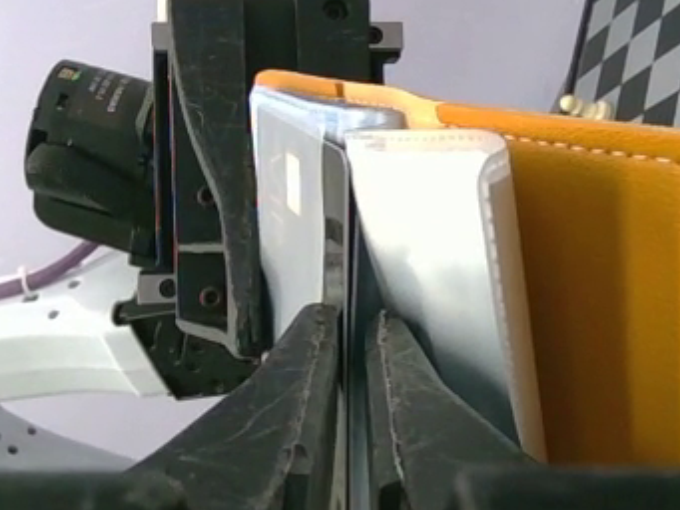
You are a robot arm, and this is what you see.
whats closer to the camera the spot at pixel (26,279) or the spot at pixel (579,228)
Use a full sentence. Looking at the spot at pixel (26,279) and the spot at pixel (579,228), the camera sits closer to the spot at pixel (579,228).
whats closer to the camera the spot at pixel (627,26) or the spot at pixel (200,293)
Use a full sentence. Looking at the spot at pixel (627,26) and the spot at pixel (200,293), the camera sits closer to the spot at pixel (200,293).
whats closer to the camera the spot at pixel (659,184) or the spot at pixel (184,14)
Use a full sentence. Looking at the spot at pixel (659,184) and the spot at pixel (184,14), the camera sits closer to the spot at pixel (659,184).
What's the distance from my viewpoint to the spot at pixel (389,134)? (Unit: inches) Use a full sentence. Looking through the camera, the spot at pixel (389,134) is about 4.9 in away.
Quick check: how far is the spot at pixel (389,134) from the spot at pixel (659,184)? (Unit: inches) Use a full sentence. The real-world distance between the spot at pixel (389,134) and the spot at pixel (659,184) is approximately 1.7 in.
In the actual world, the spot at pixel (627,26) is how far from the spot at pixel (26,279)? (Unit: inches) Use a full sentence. The spot at pixel (26,279) lies at a distance from the spot at pixel (627,26) of about 16.9 in.
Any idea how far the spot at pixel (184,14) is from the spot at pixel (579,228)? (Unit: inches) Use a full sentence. Going straight from the spot at pixel (184,14) to the spot at pixel (579,228) covers 6.9 in.
